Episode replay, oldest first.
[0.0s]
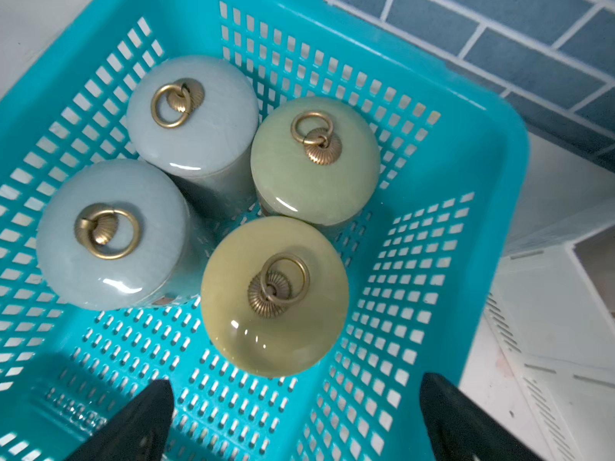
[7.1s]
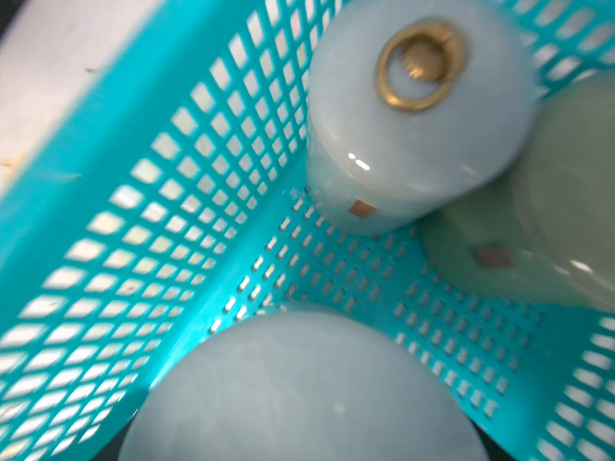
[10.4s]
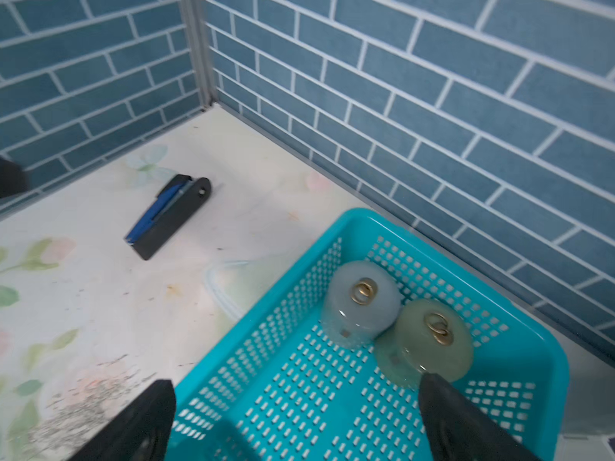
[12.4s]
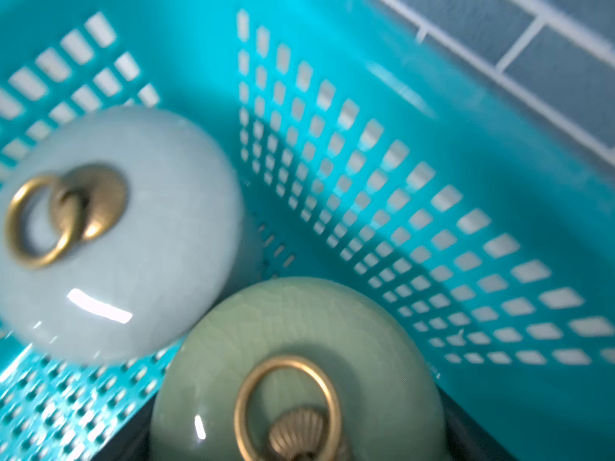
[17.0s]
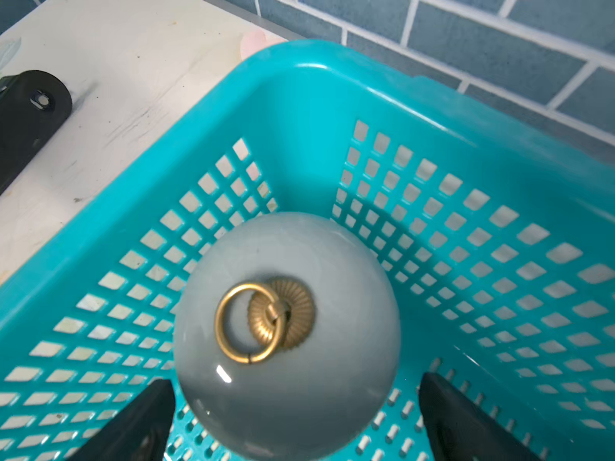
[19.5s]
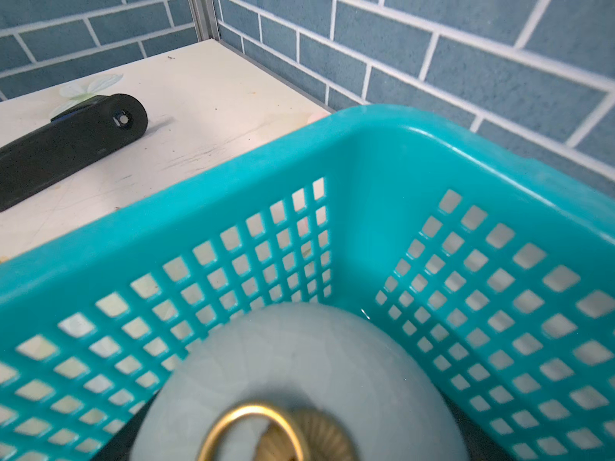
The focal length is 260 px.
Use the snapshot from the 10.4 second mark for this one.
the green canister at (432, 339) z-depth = 11.2 inches
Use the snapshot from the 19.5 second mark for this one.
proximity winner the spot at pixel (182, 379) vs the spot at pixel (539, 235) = The spot at pixel (182, 379)
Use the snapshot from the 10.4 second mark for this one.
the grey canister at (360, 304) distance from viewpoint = 11.4 inches
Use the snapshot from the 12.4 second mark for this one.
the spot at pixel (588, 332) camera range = 3.4 inches
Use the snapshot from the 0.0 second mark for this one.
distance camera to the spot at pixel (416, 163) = 8.3 inches
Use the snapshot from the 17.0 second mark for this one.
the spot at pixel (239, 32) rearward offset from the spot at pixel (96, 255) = 7.7 inches
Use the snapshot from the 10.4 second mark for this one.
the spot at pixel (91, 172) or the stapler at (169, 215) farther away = The spot at pixel (91, 172)
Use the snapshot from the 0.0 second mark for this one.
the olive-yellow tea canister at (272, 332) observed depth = 5.0 inches
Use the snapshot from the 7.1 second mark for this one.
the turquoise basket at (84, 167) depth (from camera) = 2.7 inches
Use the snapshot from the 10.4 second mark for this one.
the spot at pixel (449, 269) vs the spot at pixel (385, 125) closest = The spot at pixel (449, 269)
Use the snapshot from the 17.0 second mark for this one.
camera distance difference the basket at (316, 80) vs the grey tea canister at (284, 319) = 1.4 inches
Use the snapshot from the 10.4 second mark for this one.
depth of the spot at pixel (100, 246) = 15.1 inches
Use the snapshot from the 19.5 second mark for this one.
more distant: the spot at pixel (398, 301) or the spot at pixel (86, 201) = The spot at pixel (86, 201)
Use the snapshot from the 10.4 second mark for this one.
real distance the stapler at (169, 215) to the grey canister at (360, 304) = 12.3 inches
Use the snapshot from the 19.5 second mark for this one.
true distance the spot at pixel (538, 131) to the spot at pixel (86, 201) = 15.2 inches
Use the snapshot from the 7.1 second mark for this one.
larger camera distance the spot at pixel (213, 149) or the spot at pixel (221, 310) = The spot at pixel (221, 310)
